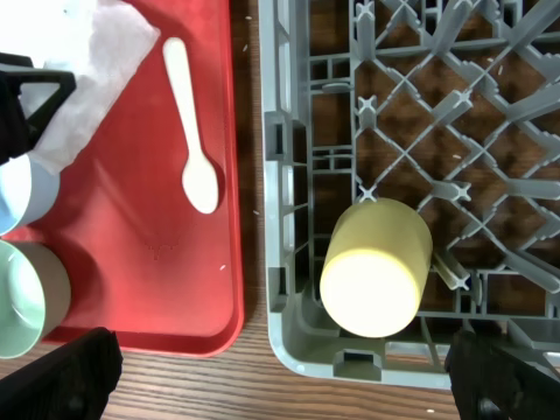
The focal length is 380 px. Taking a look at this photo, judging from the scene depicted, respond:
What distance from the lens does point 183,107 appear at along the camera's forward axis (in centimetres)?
34.0

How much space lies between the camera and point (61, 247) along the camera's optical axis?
39.4 cm

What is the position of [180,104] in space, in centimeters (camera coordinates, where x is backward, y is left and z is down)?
(-34.1, 9.0, -9.5)

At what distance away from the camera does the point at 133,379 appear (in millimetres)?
388

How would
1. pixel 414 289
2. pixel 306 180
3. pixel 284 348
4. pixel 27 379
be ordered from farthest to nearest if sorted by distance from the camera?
pixel 306 180, pixel 284 348, pixel 414 289, pixel 27 379

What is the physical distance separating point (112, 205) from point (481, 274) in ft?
1.104

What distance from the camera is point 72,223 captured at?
388 mm

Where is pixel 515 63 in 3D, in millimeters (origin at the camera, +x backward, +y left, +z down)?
(-277, -174, -109)

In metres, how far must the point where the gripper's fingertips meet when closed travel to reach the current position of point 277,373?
0.278

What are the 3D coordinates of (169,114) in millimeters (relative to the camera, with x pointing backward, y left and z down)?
(-350, 102, -88)

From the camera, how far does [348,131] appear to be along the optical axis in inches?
12.25

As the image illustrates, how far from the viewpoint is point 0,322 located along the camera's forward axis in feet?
1.320

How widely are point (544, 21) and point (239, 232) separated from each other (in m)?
0.261

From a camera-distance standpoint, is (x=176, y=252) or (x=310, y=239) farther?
(x=176, y=252)

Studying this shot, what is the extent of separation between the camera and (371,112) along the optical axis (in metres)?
0.227

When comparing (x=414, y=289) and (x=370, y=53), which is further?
(x=370, y=53)

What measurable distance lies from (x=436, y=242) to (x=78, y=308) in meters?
0.359

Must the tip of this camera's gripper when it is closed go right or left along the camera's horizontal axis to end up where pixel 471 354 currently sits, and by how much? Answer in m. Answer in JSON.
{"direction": "right", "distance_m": 0.042}

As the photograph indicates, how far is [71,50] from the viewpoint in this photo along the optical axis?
1.139ft

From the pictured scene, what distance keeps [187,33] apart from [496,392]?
35.1cm

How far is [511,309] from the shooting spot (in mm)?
293

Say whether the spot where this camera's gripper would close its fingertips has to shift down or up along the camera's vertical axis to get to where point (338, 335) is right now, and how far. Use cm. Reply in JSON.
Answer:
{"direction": "down", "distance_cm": 5.6}

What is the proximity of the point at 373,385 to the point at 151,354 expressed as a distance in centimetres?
21.7

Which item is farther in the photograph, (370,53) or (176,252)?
(176,252)

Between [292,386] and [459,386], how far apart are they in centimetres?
28.4

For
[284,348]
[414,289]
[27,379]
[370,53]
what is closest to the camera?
[27,379]

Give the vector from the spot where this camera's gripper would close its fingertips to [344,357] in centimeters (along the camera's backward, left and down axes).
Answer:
(-15.8, -4.3, 6.4)
